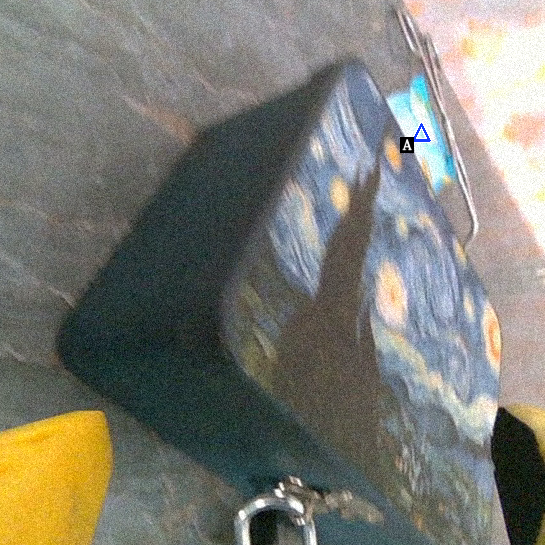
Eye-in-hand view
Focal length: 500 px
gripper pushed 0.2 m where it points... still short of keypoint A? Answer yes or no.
Yes
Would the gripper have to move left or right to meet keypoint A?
From what I can see, right.
